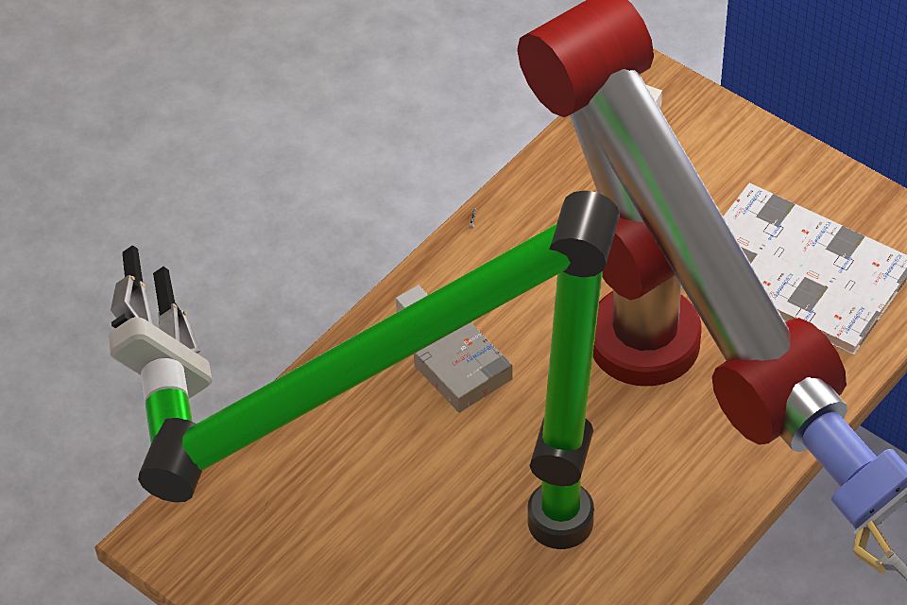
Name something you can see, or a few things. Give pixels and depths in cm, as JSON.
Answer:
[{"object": "box", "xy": [464, 367], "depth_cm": 263.9}]

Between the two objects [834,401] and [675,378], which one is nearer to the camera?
[834,401]

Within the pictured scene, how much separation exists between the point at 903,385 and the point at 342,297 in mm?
915

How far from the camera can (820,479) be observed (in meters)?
3.55

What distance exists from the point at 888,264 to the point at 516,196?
44.9cm

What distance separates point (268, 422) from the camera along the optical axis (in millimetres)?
2174

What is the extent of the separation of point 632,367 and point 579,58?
0.40m

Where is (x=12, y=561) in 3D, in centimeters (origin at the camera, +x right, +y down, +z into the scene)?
(-65.7, 38.5, 350.4)

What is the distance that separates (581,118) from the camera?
2455 mm

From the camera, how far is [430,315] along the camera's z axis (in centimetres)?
215.1

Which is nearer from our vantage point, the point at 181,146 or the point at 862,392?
the point at 862,392

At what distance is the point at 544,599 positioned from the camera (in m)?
2.48

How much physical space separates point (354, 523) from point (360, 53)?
1732 millimetres

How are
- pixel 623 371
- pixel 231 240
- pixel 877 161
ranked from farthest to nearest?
1. pixel 231 240
2. pixel 877 161
3. pixel 623 371

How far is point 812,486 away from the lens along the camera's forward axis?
354.7 cm

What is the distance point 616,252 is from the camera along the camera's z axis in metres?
2.51

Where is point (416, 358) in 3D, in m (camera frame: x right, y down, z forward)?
(-0.042, 0.064, 2.660)

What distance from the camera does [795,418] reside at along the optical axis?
245.3 cm
